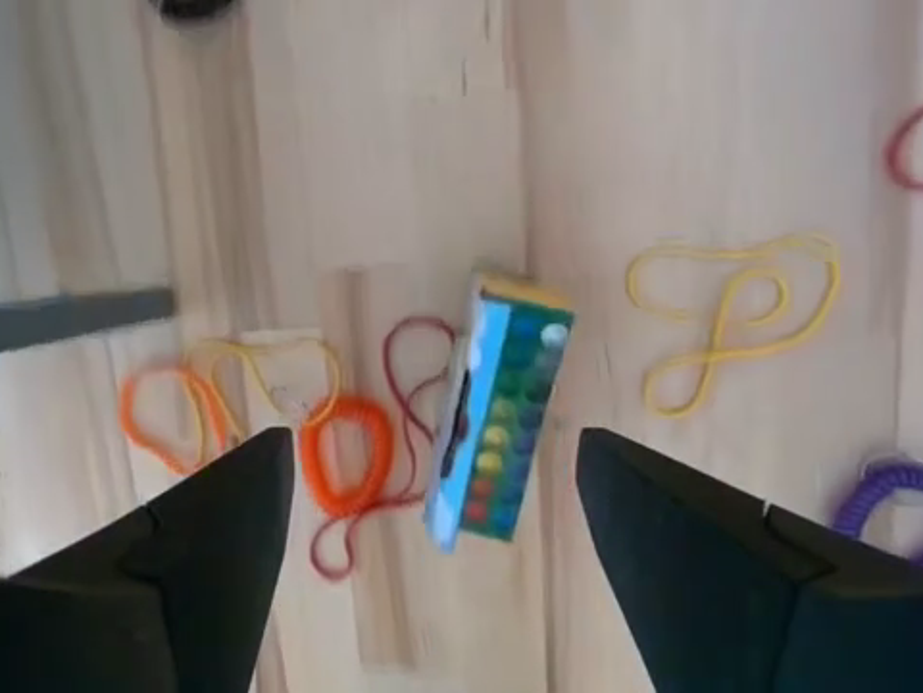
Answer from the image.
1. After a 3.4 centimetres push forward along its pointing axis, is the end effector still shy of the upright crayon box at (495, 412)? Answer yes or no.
yes
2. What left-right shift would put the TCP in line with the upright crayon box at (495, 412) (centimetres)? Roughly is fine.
2 centimetres to the right
